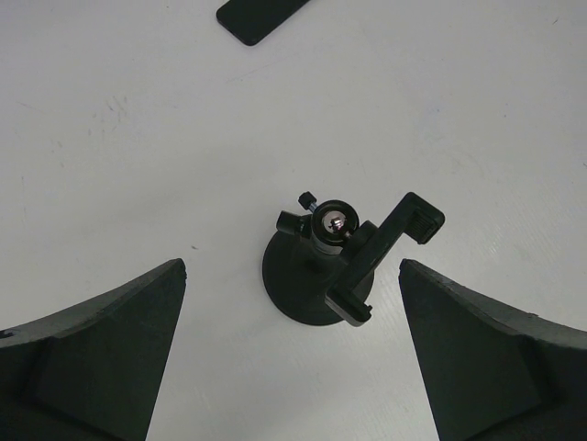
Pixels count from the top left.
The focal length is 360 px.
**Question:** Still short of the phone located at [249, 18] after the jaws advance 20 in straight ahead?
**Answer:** no

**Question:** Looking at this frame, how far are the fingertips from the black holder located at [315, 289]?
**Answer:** 20.7 cm

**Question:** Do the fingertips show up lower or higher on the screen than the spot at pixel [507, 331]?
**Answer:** higher

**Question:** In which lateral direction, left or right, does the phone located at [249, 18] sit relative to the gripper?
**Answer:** left

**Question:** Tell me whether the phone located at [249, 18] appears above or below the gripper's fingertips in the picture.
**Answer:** above

